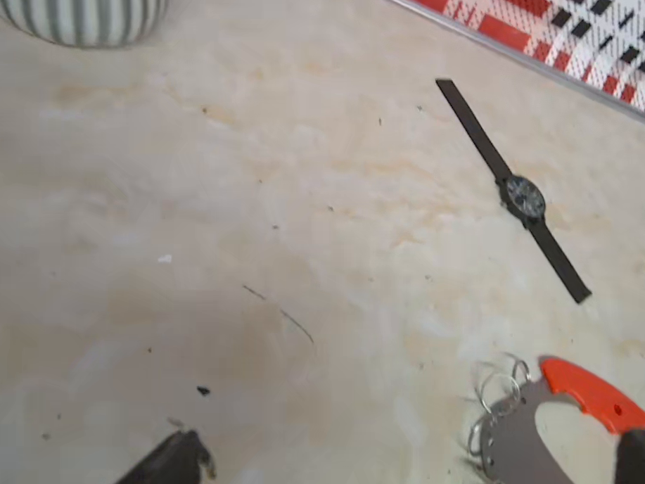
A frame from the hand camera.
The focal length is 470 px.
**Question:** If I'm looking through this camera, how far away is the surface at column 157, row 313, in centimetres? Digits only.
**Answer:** 25.2

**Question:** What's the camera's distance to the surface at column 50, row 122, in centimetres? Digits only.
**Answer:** 28.4

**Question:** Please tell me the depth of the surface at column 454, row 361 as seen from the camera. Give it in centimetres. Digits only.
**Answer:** 28.7

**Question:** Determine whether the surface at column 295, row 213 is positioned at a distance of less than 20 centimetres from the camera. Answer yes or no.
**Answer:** No

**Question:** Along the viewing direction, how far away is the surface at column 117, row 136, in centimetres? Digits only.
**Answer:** 29.1

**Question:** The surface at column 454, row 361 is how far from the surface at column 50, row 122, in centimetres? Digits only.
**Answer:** 26.1

